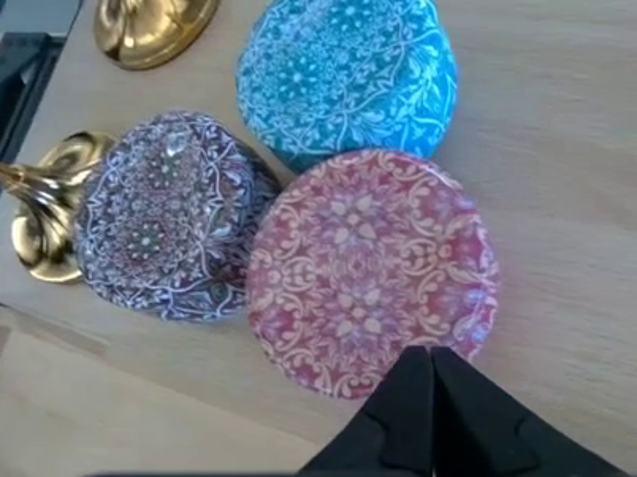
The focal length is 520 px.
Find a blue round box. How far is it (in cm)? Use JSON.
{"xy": [346, 78], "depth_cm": 13.7}
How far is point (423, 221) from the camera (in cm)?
11.7
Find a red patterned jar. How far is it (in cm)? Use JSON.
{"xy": [374, 271], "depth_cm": 11.8}
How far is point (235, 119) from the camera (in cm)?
19.7
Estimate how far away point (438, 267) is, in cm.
11.4
